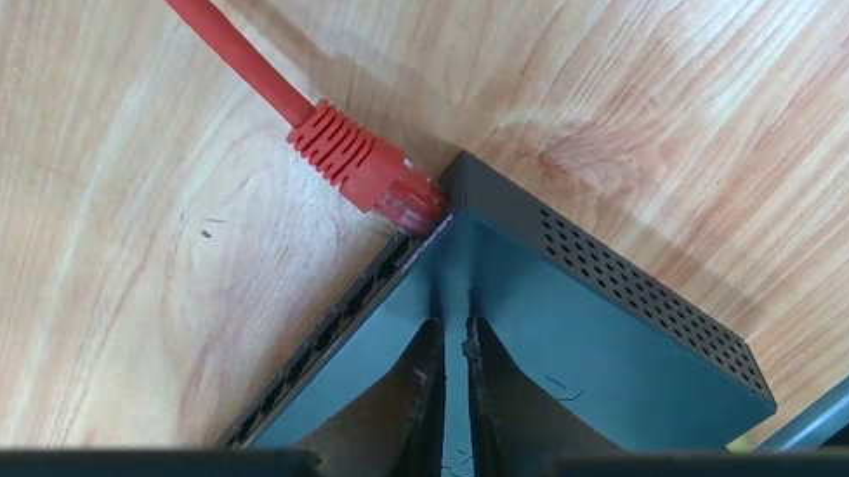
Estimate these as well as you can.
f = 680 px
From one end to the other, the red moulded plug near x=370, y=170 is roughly three centimetres.
